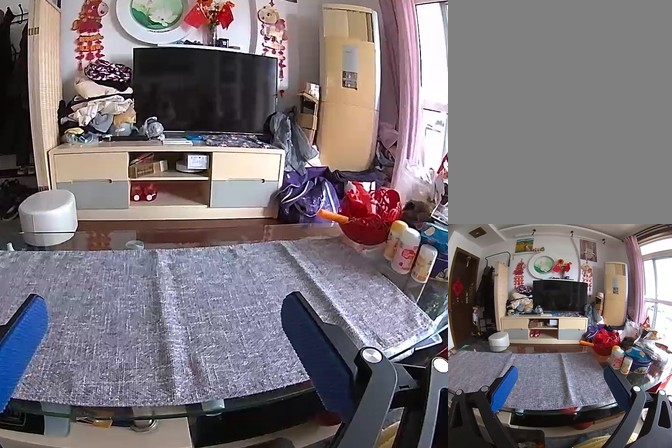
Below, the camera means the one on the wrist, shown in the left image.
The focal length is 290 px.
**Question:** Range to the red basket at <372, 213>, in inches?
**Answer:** 28.7 in

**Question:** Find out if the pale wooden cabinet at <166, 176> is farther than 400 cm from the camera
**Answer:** no

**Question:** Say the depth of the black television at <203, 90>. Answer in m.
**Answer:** 1.899 m

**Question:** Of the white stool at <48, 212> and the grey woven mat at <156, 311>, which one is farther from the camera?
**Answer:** the white stool

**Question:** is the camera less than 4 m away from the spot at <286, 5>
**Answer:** yes

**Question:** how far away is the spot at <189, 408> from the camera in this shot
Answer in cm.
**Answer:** 29.4 cm

